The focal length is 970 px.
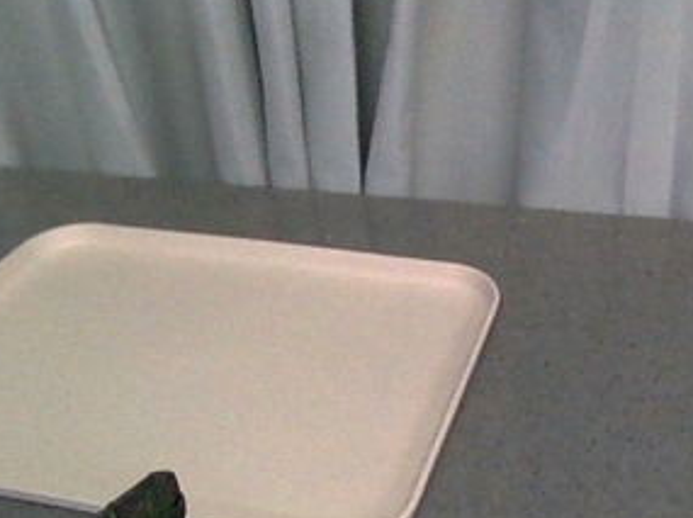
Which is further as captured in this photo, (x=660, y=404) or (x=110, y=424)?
(x=110, y=424)

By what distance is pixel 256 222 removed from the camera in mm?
674

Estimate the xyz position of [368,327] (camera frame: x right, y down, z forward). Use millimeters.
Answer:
(13, 39, 553)

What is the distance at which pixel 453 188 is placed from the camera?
2.231 feet

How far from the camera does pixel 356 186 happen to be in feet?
2.285

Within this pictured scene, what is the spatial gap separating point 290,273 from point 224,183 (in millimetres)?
146

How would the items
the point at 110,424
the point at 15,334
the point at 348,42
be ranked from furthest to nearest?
1. the point at 348,42
2. the point at 15,334
3. the point at 110,424

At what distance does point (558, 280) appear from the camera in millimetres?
574

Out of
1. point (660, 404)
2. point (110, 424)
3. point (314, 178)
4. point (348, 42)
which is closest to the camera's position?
point (660, 404)

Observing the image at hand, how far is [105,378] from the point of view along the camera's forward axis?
537 millimetres

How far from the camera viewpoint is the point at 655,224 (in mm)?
622

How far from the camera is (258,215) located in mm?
685

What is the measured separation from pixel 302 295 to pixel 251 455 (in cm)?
14.2

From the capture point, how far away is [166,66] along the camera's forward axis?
28.06 inches

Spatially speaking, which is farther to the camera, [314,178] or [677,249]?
[314,178]

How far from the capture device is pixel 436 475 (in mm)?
441

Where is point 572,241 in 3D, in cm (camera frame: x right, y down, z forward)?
(14.6, -1.1, 61.3)

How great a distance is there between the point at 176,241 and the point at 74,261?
0.211 ft

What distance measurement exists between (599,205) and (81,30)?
1.201ft

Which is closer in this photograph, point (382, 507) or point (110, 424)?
point (382, 507)

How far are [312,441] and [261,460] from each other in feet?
0.084

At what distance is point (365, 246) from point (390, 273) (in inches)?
1.72

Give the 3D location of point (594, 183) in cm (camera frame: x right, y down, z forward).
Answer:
(16.2, -4.9, 61.8)
